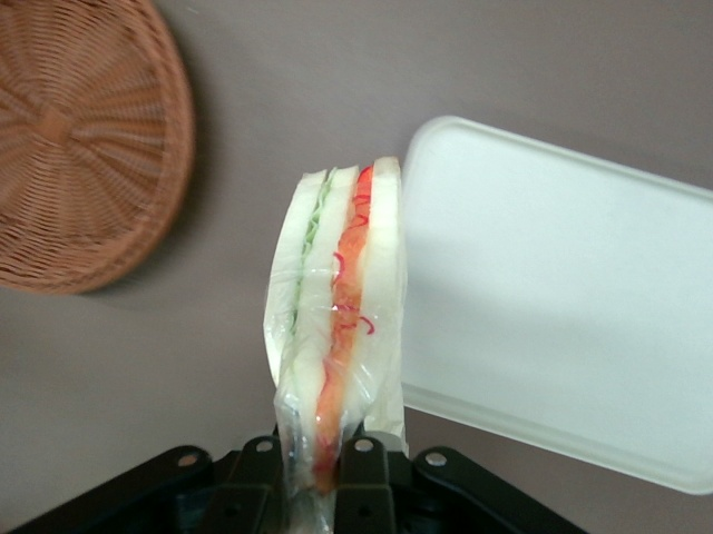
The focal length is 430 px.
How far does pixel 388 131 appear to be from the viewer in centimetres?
38.2

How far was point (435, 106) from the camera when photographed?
37.4cm

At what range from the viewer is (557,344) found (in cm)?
40.2

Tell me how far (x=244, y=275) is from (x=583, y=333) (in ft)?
1.061

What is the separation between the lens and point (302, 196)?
7.39 inches

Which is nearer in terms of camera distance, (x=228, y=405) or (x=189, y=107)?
(x=189, y=107)

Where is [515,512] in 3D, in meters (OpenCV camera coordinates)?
(0.032, 0.050, 0.090)

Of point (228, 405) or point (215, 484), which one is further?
point (228, 405)

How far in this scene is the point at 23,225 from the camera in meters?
0.416

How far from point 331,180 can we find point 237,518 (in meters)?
0.140

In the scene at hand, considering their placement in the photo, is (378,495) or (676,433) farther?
(676,433)

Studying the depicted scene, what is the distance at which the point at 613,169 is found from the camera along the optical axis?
1.213 ft

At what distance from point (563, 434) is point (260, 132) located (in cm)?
40.6

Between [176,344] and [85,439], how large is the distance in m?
0.162

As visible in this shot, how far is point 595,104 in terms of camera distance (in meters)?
0.362

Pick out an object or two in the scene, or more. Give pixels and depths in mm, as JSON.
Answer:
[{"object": "sandwich", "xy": [340, 335], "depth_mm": 137}]

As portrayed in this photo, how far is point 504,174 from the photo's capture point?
379mm

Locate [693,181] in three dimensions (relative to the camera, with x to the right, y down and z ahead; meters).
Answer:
(0.285, -0.078, 0.366)
